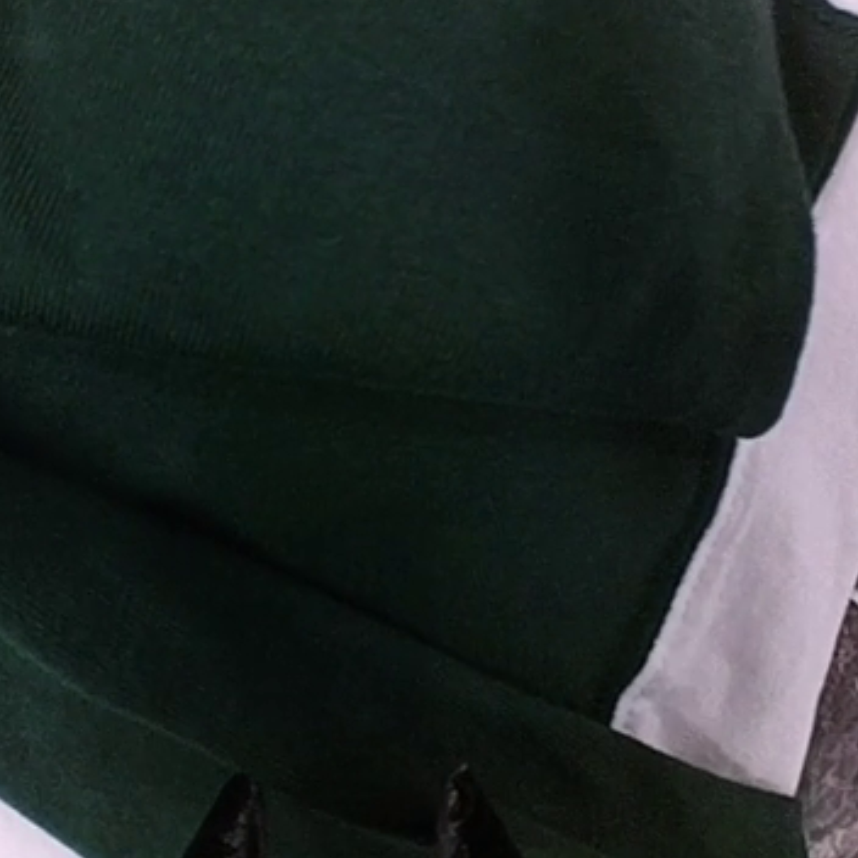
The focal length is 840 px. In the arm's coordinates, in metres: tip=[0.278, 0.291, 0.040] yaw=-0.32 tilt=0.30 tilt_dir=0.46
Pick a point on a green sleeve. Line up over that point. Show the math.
Green sleeve: at (201, 162)
Going straight down, the gripper lands at: (342, 779)
Error right in the picture ≈ -0.013 m
Error up in the picture ≈ 0.075 m
Picture right, in the arm's axes = (cos(yaw), sin(yaw)) = (cos(-0.32), sin(-0.32)) = (0.949, -0.315)
Picture up, in the arm's axes = (-sin(yaw), cos(yaw)) = (0.315, 0.949)
Move = error right × picture right + error up × picture up = -0.013 × (0.949, -0.315) + 0.075 × (0.315, 0.949) = (0.011, 0.075) m
Target = tip + move = (0.278, 0.291) + (0.011, 0.075) = (0.289, 0.366) m
Length of the move = √(0.011² + 0.075²) = 0.076 m
Lined up already (within 0.02 m)? 0.076 ≥ 0.02, so no
